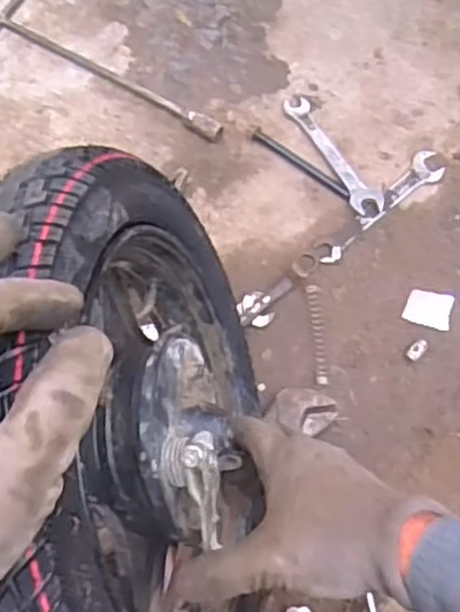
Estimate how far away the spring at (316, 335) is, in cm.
69.5
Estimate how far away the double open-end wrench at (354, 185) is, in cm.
74.5
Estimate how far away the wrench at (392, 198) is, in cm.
73.2
